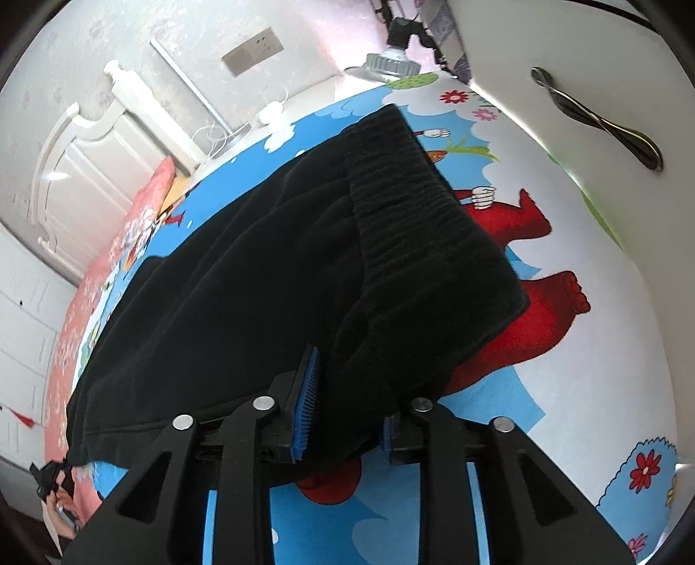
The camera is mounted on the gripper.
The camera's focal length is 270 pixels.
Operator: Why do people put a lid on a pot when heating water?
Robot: A lid keeps heat and steam in, so the water boils sooner.
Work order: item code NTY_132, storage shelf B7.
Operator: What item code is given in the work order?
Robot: NTY_132
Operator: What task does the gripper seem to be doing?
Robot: It seems to be handling a piece of clothing, perhaps to fold or straighten it.
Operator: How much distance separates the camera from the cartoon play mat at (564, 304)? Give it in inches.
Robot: 4.2 in
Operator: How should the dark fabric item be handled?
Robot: Grip it gently by an edge and move it slowly so that it doesn't bunch up or drag.
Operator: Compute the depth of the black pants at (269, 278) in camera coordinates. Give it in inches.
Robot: 6.3 in
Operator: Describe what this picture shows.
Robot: A black gripper is at the edge of a dark garment lying on a colorful cartoon-printed surface, with a white headboard and pink bedding in the background.
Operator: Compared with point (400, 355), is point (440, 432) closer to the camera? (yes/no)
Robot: yes
